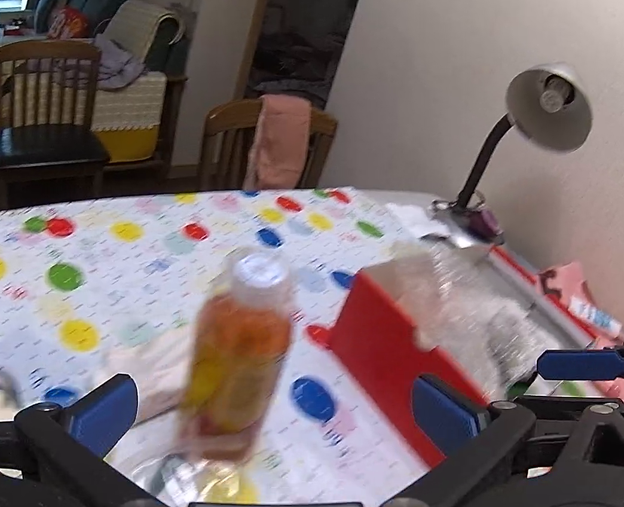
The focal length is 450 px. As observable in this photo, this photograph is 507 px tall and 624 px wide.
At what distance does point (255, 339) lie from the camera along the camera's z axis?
0.26 m

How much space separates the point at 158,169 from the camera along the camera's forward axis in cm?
206.0

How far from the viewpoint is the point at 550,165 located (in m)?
0.83

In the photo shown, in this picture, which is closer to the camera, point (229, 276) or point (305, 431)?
point (229, 276)

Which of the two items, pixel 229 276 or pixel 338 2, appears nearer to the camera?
pixel 229 276

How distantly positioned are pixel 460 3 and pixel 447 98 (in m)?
0.24

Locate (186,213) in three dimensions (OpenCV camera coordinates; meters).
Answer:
(-0.179, -0.058, 0.620)

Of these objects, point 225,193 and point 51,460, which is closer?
point 51,460

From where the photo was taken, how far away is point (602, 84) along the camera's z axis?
0.71 metres

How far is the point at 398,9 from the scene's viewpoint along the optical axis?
1043 millimetres

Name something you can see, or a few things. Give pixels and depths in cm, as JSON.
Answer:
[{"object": "desk lamp", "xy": [543, 113], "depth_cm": 58.8}, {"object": "white cloth", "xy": [161, 361], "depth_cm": 35.3}, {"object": "orange drink bottle", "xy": [238, 352], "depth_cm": 25.5}, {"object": "red box", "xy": [391, 346], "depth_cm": 40.5}]

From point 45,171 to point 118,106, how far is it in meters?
0.55

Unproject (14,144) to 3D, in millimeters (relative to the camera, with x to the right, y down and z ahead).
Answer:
(-1035, -398, 1290)

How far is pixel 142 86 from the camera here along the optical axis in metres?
1.71

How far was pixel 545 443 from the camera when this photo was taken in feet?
0.26

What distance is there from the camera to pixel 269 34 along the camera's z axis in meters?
3.59

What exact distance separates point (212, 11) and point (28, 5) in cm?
282.1

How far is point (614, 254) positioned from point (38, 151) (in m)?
1.68
